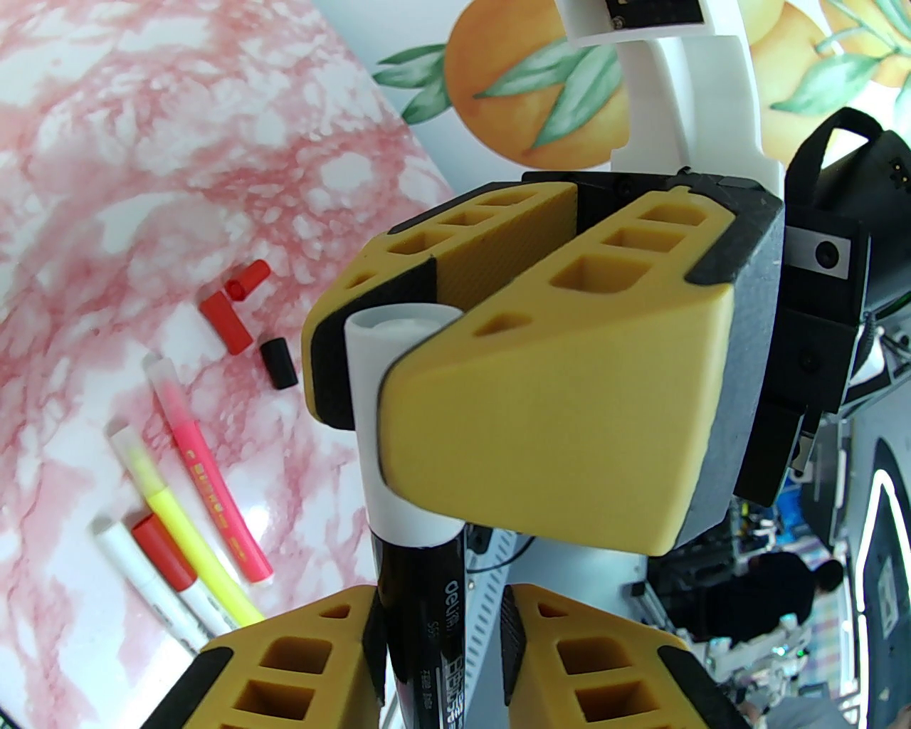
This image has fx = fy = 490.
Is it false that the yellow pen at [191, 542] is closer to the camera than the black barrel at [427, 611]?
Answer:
yes
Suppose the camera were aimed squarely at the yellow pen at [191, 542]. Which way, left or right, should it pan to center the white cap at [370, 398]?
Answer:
right
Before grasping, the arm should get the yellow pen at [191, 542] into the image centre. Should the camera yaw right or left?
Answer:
left
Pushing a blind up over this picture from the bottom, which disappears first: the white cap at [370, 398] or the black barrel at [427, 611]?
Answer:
the black barrel
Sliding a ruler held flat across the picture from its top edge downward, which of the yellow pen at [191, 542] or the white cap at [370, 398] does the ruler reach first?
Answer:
the white cap
